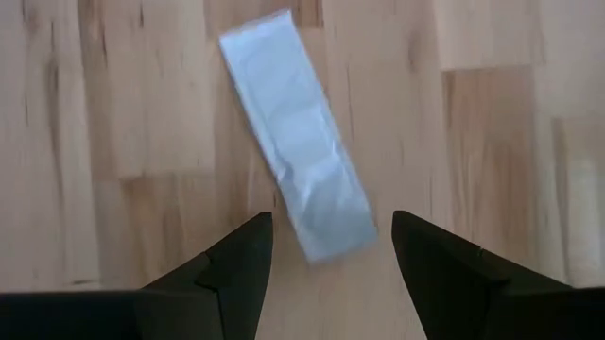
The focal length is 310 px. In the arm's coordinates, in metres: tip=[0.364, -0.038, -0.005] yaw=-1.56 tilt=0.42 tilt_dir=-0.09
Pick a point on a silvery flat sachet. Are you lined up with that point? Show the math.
Silvery flat sachet: at (298, 184)
Spot straight below the gripper: (336, 220)
Offset right in the picture: about -0.015 m
Offset up in the picture: about 0.013 m
Picture right, in the arm's axes = (cos(yaw), sin(yaw)) = (cos(-1.56), sin(-1.56)) = (0.011, -1.000)
Picture up, in the arm's axes = (-sin(yaw), cos(yaw)) = (1.000, 0.011)
Move = offset right * picture right + offset up * picture up = -0.015 * (0.011, -1.000) + 0.013 * (1.000, 0.011) = (0.013, 0.015) m
New position = tip + move = (0.364, -0.038) + (0.013, 0.015) = (0.377, -0.023) m
Length of the move = sqrt(0.013^2 + 0.015^2) = 0.01985 m
Lined up (within 0.02 m)? 0.01985 < 0.02, so yes
